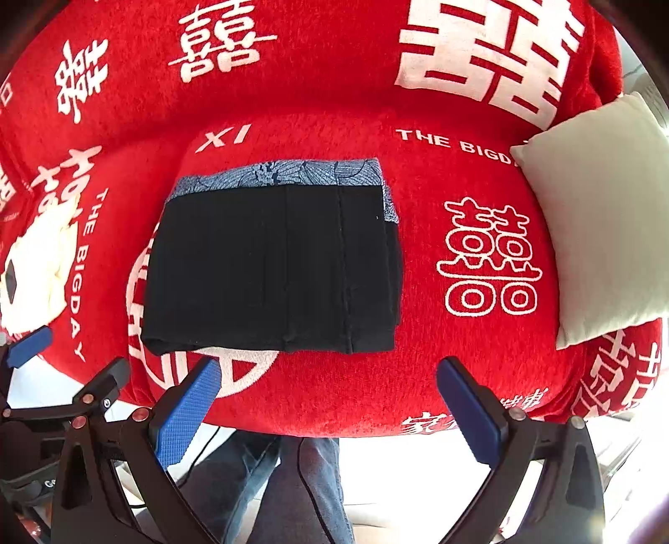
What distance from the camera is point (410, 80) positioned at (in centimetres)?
28.8

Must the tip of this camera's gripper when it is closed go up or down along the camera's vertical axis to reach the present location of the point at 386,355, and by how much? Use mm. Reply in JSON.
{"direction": "down", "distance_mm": 44}

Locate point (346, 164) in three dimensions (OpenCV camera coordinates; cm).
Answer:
(1.7, -12.3, 24.0)

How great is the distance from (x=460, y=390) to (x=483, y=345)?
24.8 cm

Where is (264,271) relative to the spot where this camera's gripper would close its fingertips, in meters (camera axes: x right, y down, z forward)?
(-0.062, -0.051, 0.107)

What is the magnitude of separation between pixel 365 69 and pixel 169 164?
0.386 meters

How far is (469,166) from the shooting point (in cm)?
34.3

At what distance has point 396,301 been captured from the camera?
0.240 metres

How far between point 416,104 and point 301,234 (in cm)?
32.3

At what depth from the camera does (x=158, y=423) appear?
0.066 m

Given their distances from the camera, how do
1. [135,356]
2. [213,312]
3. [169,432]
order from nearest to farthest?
1. [169,432]
2. [213,312]
3. [135,356]

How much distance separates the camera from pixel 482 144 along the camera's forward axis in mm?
359

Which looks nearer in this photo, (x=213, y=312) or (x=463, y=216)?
(x=213, y=312)

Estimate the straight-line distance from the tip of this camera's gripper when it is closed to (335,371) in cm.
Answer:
16.8

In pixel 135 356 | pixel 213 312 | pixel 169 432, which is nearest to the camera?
pixel 169 432

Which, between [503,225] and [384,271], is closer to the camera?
[384,271]

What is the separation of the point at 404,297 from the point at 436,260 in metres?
0.065

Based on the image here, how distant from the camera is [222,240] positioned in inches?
9.54

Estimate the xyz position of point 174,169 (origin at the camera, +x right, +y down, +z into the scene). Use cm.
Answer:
(-29.2, -22.1, 38.6)

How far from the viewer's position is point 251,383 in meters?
0.287

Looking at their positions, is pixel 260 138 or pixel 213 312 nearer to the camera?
pixel 213 312

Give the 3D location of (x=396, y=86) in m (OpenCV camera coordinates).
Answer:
(0.104, -0.315, 0.306)

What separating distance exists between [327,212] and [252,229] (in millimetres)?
75

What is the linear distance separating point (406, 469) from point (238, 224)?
0.940 metres

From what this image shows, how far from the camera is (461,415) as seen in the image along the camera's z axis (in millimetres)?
86

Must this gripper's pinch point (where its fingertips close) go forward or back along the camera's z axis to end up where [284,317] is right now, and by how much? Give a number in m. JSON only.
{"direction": "forward", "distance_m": 0.099}

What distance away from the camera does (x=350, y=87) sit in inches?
12.54
